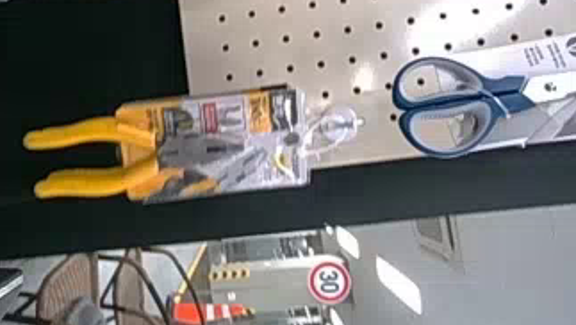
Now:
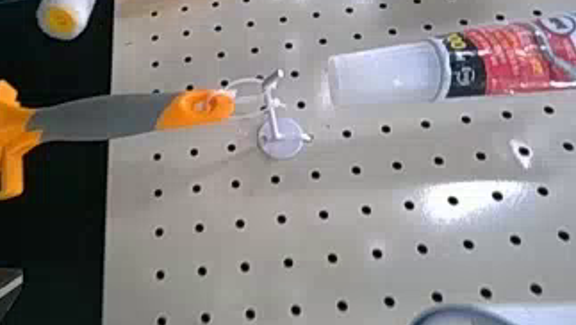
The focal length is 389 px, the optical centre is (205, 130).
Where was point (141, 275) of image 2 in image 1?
[212, 49]
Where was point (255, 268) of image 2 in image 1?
[293, 39]
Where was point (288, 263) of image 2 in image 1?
[316, 35]
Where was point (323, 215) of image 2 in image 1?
[343, 0]
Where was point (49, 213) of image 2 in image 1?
[125, 16]
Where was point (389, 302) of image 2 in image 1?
[384, 57]
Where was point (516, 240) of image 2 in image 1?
[476, 11]
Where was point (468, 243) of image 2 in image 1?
[443, 15]
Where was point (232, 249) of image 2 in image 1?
[277, 27]
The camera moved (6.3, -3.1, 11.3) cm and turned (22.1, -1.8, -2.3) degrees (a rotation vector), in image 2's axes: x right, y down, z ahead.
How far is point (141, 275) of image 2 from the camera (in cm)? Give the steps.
In image 1: (212, 49)
Lens distortion: small
Without the rotation = (212, 49) rotated by (-22.1, 1.8, 2.3) degrees = (225, 202)
Disparity in x = 225 − 141 = 84 px
Pixels from centre = 225 − 205 = 20 px
Depth = (focal length × move right − pixels from centre × move ahead) / disparity = (389 × 6.3 − 20 × 11.3) / 84 = (2450.7 − 226) / 84 = 2224.7 / 84 = 26.5 cm
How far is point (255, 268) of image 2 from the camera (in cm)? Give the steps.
In image 1: (293, 39)
Lens distortion: small
Without the rotation = (293, 39) rotated by (-22.1, 1.8, 2.3) degrees = (305, 195)
Disparity in y = 195 − 268 = -73 px
Pixels from centre = 195 − 130 = 65 px
Depth = (focal length × move down − pixels from centre × move ahead) / disparity = (389 × (-3.1) − 65 × 11.3) / (-73) = (-1205.9 − 734.5) / (-73) = -1940.4 / (-73) = 26.6 cm
